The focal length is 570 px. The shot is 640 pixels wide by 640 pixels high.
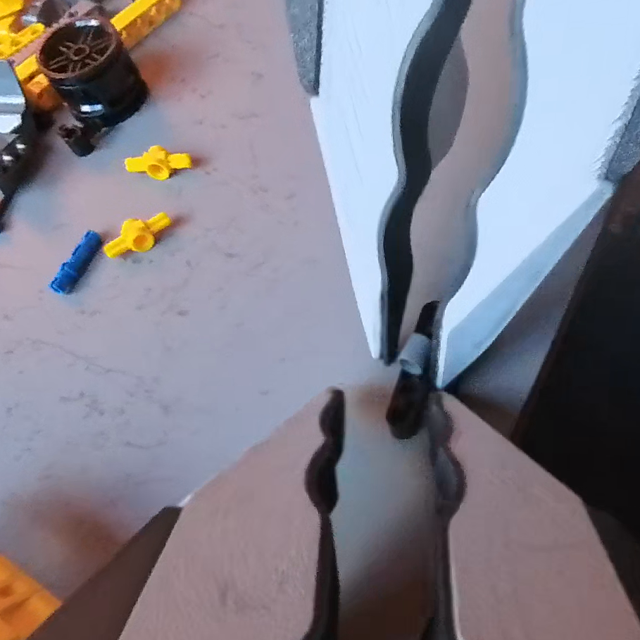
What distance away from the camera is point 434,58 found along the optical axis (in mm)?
133

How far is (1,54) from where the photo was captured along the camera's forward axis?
0.273 m

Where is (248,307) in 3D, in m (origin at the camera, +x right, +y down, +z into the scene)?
(-0.021, -0.001, 0.185)

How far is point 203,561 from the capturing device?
8.0cm

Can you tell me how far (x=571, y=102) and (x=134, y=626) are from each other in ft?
0.366

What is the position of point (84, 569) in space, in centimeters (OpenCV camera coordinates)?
(-6.3, 6.8, 14.9)

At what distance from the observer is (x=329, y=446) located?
4.25 inches

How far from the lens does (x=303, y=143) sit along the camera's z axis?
0.714ft

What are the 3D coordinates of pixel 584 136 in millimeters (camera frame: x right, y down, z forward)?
(49, -32, 109)

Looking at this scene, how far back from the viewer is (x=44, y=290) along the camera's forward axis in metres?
0.207

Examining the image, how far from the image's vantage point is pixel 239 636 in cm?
6.7

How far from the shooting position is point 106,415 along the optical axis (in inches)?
6.87

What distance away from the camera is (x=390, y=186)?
0.439 ft
